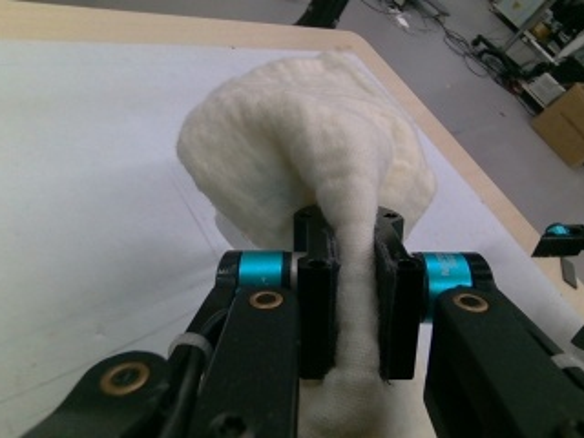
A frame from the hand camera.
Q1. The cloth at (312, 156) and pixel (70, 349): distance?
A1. 16.0 centimeters

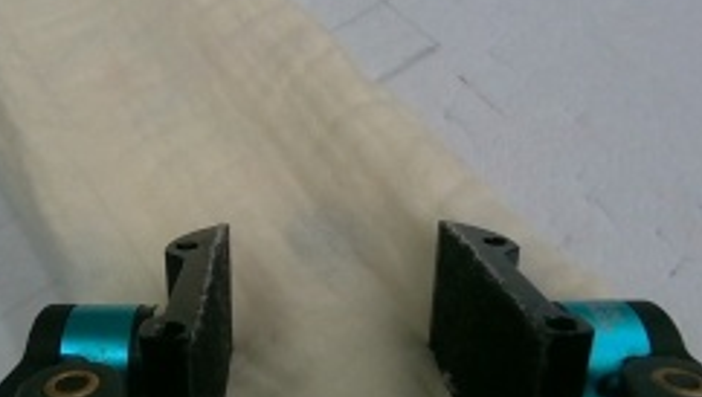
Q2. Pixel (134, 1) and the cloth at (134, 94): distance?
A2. 3.5 centimeters

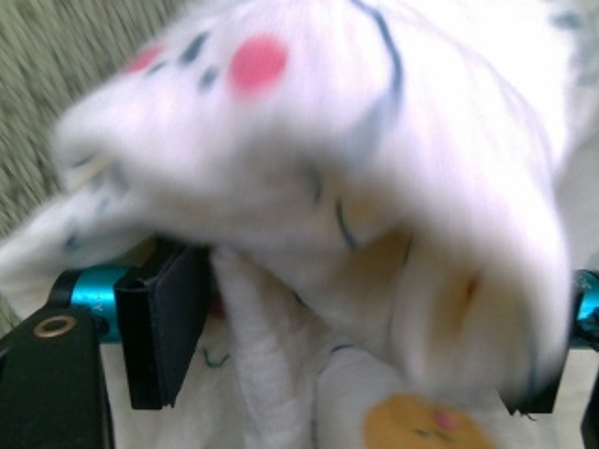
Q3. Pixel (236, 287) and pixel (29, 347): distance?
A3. 4.3 centimeters

